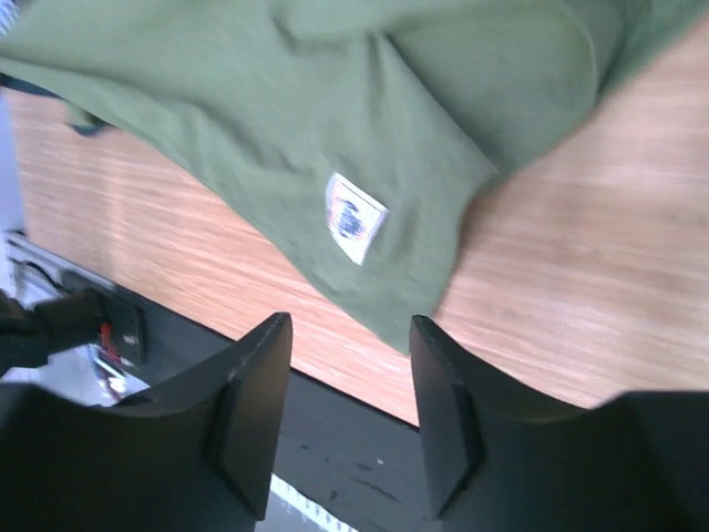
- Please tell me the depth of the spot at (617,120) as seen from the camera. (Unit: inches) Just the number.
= 7.3
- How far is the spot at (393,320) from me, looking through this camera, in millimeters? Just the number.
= 274
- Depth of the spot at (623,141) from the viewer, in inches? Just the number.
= 7.3
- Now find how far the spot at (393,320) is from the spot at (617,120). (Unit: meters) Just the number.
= 0.159
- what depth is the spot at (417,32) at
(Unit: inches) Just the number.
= 8.9
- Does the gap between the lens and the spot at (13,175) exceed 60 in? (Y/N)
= N
